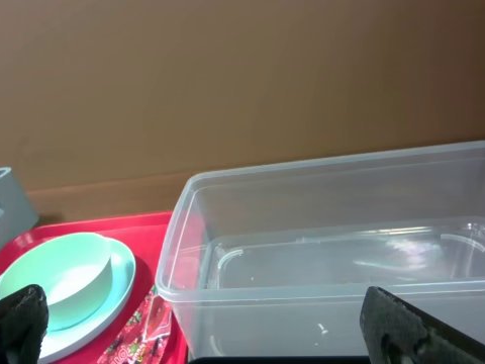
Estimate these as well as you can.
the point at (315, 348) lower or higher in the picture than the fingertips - Lower.
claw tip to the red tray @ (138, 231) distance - 38.8 cm.
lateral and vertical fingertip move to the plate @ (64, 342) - 12.8 cm to the left, 18.6 cm down.
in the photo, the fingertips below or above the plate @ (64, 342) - Above.
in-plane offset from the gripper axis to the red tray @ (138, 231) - 9.5 cm to the left, 18.9 cm down.
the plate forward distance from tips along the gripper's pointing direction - 13.6 cm.
